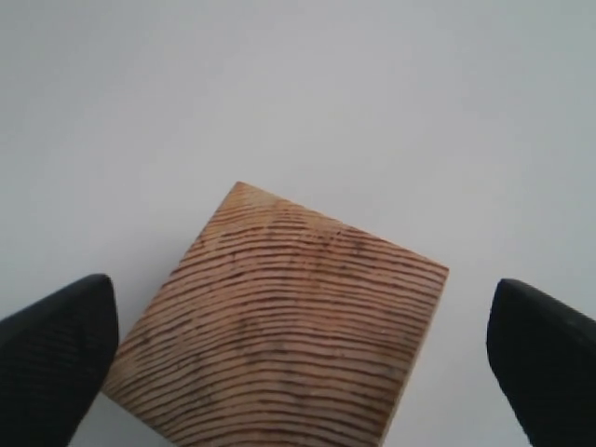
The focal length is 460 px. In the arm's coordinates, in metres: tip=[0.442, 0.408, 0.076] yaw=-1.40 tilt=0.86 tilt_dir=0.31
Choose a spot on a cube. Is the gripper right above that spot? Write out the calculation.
Cube: at (290, 326)
Spot straight below the gripper: (308, 343)
Offset right in the picture ≈ -0.005 m
Offset up in the picture ≈ 0.005 m
Picture right, in the arm's axes = (cos(yaw), sin(yaw)) = (cos(-1.40), sin(-1.40)) = (0.170, -0.985)
Picture up, in the arm's axes = (-sin(yaw), cos(yaw)) = (0.985, 0.170)
Move = offset right * picture right + offset up * picture up = -0.005 * (0.170, -0.985) + 0.005 * (0.985, 0.170) = (0.004, 0.006) m
Goal = tip + move = (0.442, 0.408) + (0.004, 0.006) = (0.446, 0.414) m
Length of the move = sqrt(0.004^2 + 0.006^2) = 0.007 m
Lined up (within 0.02 m)? 0.007 < 0.02, so yes
